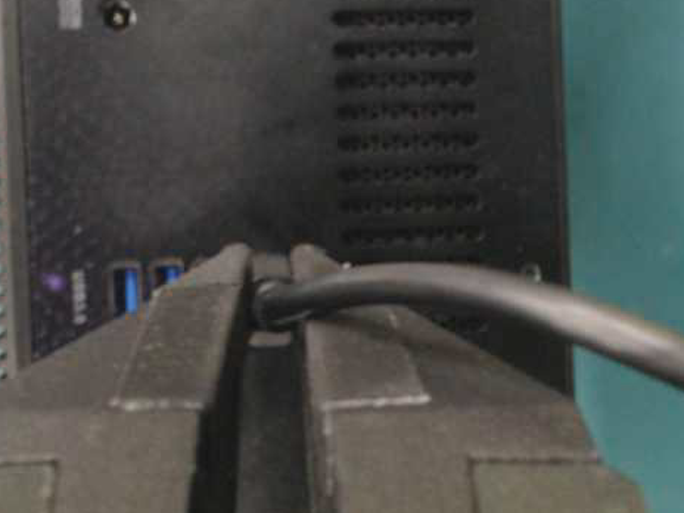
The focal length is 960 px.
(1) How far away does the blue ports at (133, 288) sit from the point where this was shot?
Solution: 19.4 centimetres.
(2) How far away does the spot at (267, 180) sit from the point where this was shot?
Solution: 19.7 centimetres.
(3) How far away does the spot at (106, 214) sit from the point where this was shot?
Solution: 19.2 centimetres.
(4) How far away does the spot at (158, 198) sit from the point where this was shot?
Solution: 19.3 centimetres.
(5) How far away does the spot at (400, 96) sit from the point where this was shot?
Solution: 20.2 centimetres.
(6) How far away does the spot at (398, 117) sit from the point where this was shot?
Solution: 20.3 centimetres.
